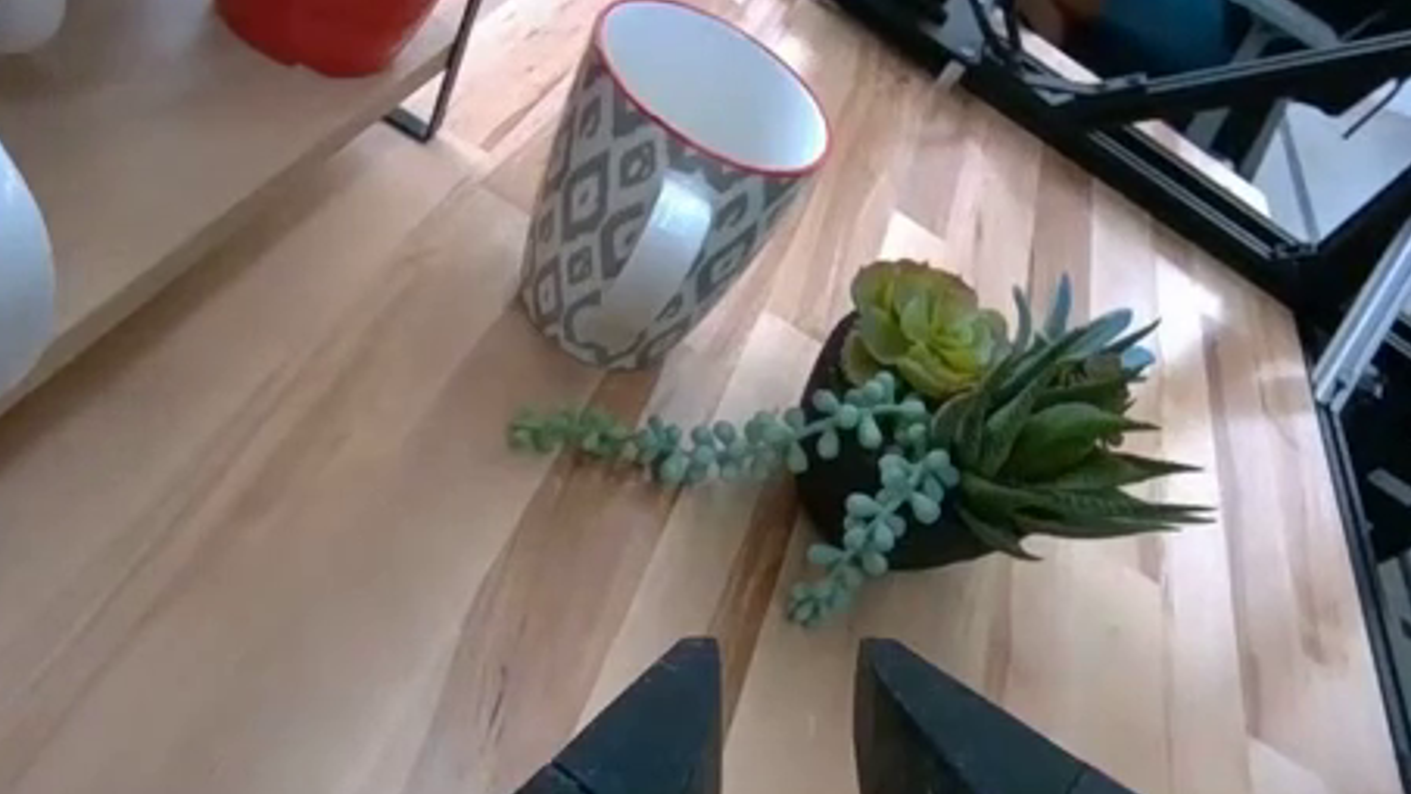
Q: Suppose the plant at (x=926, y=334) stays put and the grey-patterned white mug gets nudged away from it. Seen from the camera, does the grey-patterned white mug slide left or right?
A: left
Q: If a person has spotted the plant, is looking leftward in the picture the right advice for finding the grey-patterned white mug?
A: yes
